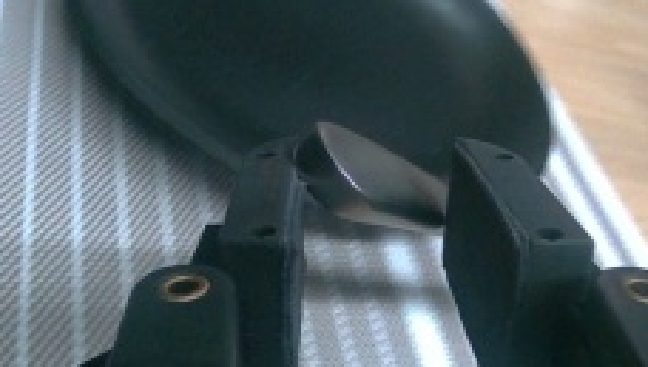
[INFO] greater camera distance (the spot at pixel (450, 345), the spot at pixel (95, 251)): spot at pixel (450, 345)
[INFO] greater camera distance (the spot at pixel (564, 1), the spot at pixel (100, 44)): spot at pixel (564, 1)
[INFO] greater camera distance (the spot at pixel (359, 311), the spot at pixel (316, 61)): spot at pixel (316, 61)
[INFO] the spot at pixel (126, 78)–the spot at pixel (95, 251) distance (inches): 2
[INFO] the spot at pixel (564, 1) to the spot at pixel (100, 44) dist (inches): 14
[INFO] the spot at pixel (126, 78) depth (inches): 7
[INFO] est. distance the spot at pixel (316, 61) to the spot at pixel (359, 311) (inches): 4
